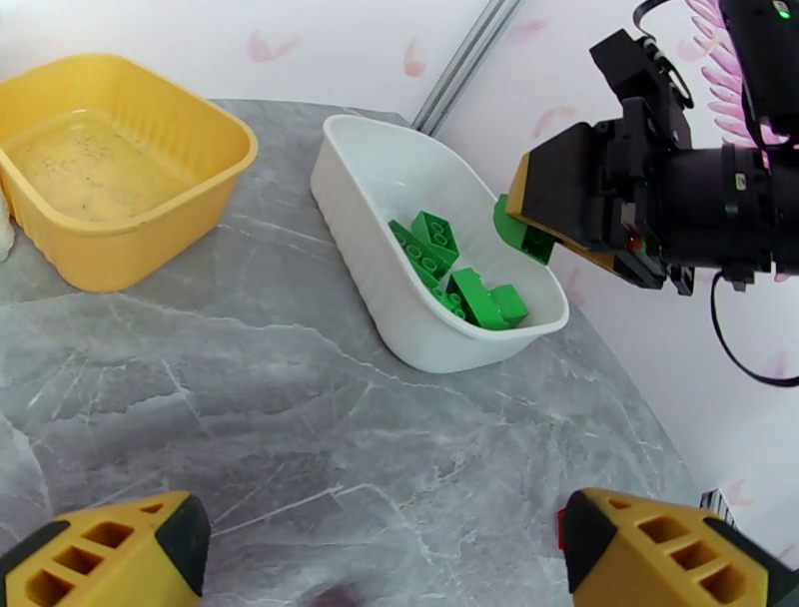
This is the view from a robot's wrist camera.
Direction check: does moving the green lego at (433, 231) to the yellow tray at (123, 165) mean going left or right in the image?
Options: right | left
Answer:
left
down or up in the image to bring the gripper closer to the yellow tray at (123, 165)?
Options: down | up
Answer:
up
